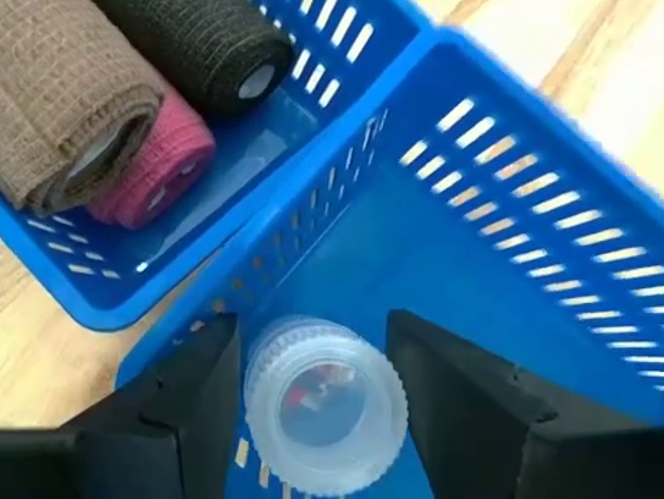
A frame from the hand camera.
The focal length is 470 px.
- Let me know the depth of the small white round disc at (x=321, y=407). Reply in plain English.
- About 0.100 m from the camera.
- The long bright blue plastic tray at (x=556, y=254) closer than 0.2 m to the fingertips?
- Yes.
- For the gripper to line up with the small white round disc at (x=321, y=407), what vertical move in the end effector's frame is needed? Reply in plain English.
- Nudge it 0.011 m down.
